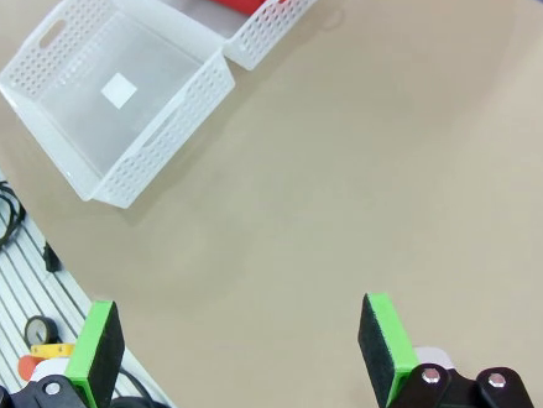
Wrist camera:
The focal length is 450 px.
the larger basket located at <147, 136> range from camera	426 mm.
range the point at <429, 165> to the larger basket located at <147, 136>	276 mm.
the point at <14, 294> camera depth	671 mm.
